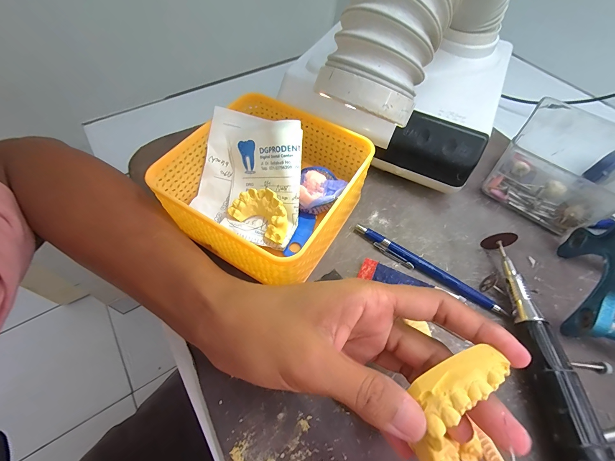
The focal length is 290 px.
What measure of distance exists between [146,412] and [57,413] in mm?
703

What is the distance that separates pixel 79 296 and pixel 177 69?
1047mm

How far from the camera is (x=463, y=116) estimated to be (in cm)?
24.5

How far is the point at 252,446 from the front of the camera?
0.174 metres

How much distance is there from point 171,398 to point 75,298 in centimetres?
88.0

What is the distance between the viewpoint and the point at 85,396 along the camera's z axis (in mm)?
885

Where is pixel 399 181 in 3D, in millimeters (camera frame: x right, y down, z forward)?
(94, -50, 294)

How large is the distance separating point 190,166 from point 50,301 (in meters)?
1.179

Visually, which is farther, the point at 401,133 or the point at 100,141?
the point at 100,141

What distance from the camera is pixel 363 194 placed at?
28.2cm

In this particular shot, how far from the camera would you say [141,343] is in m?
0.989

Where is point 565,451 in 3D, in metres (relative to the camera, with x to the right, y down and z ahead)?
(0.147, 0.126, 0.164)

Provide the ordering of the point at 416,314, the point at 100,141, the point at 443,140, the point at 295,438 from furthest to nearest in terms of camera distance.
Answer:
the point at 100,141
the point at 443,140
the point at 295,438
the point at 416,314

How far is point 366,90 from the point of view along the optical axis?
5.99 inches

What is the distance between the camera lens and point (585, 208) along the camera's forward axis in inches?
9.55

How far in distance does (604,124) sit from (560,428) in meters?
0.264

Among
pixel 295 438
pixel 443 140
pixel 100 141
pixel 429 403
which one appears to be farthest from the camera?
pixel 100 141

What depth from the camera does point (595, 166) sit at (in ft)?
0.949

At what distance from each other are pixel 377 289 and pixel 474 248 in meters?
0.152

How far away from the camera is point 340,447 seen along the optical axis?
0.176 metres

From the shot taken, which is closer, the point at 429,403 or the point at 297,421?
the point at 429,403

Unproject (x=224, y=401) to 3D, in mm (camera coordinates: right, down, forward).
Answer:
(-54, 111, 186)

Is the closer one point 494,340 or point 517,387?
point 494,340
